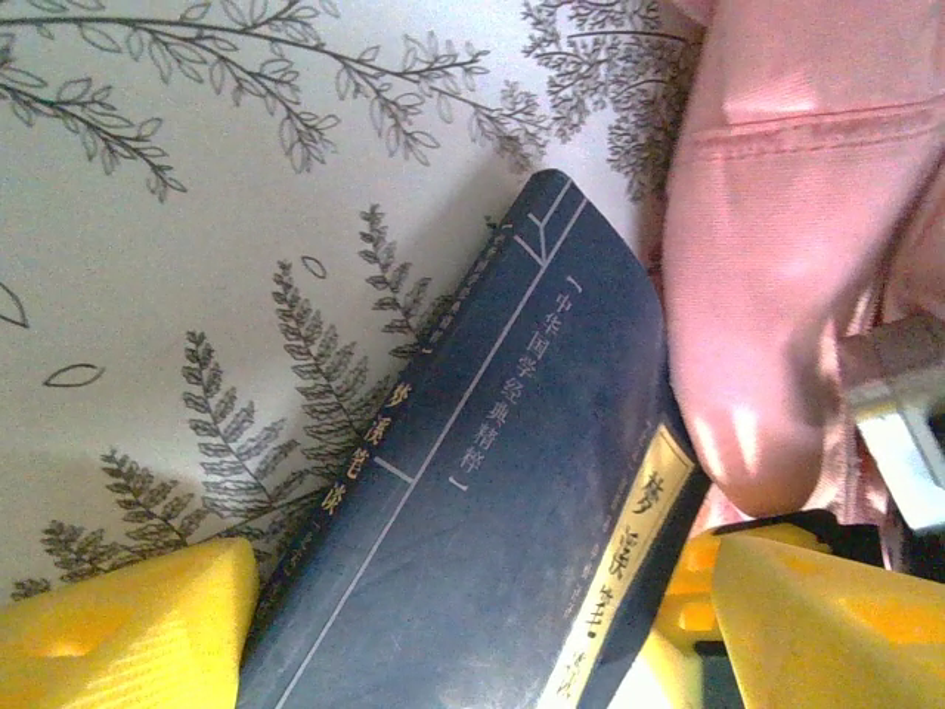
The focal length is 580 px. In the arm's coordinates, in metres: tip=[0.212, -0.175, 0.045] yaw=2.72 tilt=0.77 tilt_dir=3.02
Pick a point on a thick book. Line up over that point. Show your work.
Thick book: pixel (507, 517)
Spot straight below the gripper: (435, 533)
Gap right in the image ≈ 0.018 m
Gap up in the image ≈ -0.004 m
Image right, in the arm's axes = (cos(yaw), sin(yaw)) = (cos(2.72), sin(2.72)) = (-0.912, 0.409)
Image up, in the arm's axes = (-sin(yaw), cos(yaw)) = (-0.409, -0.912)
Move = gap right × image right + gap up × image up = 0.018 × (-0.912, 0.409) + (-0.004) × (-0.409, -0.912) = (-0.015, 0.011) m
Target = tip + move = (0.212, -0.175) + (-0.015, 0.011) = (0.197, -0.164) m
Distance to move = √((-0.015)² + 0.011²) = 0.019 m
Lined up before the move (within 0.02 m)? 0.019 < 0.02, so yes
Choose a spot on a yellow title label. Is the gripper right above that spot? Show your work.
Yellow title label: pixel (665, 471)
Spot straight below the gripper: (435, 533)
Gap right in the image ≈ 0.083 m
Gap up in the image ≈ -0.016 m, ignoring height (the point only appears above the landing spot because of the viewpoint)
Image right, in the arm's axes = (cos(yaw), sin(yaw)) = (cos(2.72), sin(2.72)) = (-0.912, 0.409)
Image up, in the arm's axes = (-sin(yaw), cos(yaw)) = (-0.409, -0.912)
Move = gap right × image right + gap up × image up = 0.083 × (-0.912, 0.409) + (-0.016) × (-0.409, -0.912) = (-0.069, 0.049) m
Target = tip + move = (0.212, -0.175) + (-0.069, 0.049) = (0.143, -0.126) m
Distance to move = √((-0.069)² + 0.049²) = 0.085 m
Lined up (within 0.02 m)? 0.085 ≥ 0.02, so no
